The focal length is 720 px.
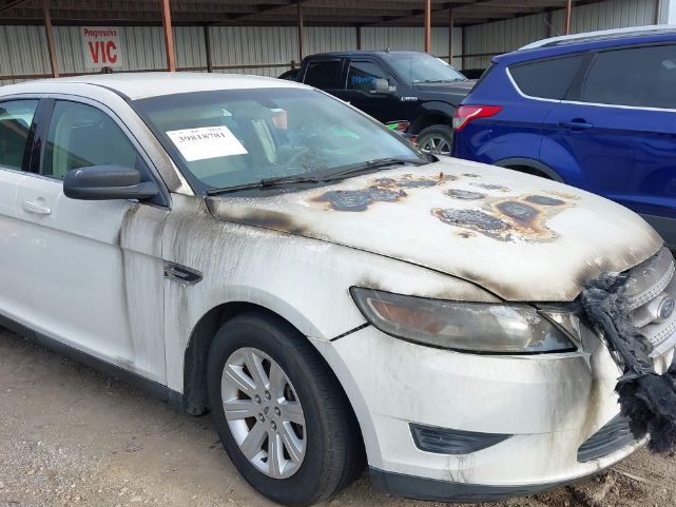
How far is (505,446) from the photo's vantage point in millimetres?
2291

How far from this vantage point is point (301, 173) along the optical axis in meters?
3.32

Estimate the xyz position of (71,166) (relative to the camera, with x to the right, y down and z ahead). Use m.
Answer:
(-1.32, -0.43, 3.52)

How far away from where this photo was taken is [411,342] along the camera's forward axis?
2.29 meters

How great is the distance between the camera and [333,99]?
14.0 ft

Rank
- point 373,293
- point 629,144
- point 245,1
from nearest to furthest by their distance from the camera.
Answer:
point 373,293
point 629,144
point 245,1

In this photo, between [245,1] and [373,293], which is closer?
[373,293]

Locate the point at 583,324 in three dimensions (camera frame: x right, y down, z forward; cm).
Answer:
(79, 23, 237)

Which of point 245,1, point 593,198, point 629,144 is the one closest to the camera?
point 593,198

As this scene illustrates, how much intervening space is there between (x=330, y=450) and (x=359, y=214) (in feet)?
2.89

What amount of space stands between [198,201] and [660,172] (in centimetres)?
358

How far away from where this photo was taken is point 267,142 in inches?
137

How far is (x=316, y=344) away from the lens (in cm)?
242

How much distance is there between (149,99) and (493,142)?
340 cm

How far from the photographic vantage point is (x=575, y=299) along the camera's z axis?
7.86ft

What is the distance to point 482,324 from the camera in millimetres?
2283

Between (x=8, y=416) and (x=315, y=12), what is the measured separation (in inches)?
785

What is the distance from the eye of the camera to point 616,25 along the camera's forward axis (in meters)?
25.2

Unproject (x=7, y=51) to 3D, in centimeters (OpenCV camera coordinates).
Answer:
(-861, -528, 1868)

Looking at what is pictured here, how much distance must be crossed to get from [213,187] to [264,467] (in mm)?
1177

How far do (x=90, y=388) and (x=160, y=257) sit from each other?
1.39 m

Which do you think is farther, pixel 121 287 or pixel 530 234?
pixel 121 287

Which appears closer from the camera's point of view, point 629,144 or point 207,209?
point 207,209
